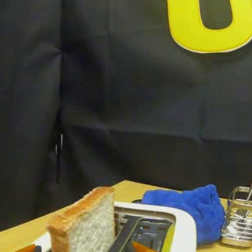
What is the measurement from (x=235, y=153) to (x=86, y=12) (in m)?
0.76

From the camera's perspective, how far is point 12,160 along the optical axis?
32.57 inches

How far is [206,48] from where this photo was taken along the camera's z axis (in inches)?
28.14

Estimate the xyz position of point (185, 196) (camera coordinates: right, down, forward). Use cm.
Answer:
(12.2, 15.7, 50.6)

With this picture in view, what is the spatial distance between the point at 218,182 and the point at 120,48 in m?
0.57

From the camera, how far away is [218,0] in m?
0.68

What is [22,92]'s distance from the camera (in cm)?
84.7

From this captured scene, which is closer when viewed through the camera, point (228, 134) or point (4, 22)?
point (228, 134)

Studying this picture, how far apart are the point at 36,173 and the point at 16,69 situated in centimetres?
43.1

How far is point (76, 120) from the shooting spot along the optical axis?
0.97 meters

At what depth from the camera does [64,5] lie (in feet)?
3.17

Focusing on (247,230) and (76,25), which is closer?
(247,230)

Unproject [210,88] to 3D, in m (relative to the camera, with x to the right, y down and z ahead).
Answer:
(0.235, -0.120, 0.712)

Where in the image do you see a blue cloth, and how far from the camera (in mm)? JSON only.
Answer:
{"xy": [192, 204], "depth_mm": 474}

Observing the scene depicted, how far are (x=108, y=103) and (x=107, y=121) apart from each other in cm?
7.2

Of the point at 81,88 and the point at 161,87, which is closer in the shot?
the point at 161,87

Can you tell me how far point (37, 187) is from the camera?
0.93 metres

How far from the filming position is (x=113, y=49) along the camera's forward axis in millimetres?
873
